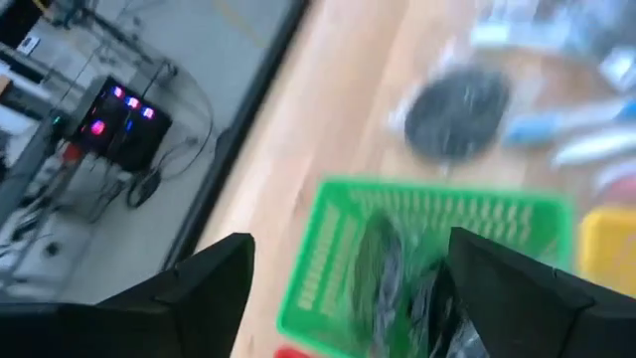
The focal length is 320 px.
Which way should the round dark grey disc slide to get closer to the centre of the photo, left or right? Answer in JSON.
=> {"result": "left"}
Which way should the green tray at [522, 219] slide to get farther from the centre of the photo, left or right? Answer in JSON.
=> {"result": "right"}
